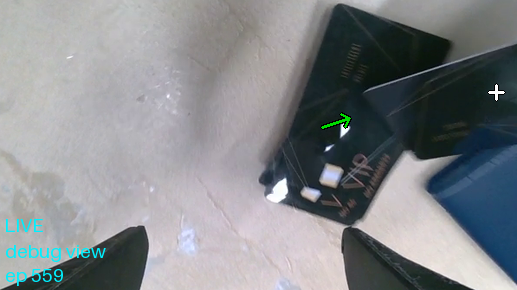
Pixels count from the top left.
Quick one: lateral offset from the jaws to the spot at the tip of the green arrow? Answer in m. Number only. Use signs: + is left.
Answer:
-0.048
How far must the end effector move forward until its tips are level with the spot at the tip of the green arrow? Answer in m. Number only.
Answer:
0.052
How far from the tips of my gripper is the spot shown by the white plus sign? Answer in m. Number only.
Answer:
0.106
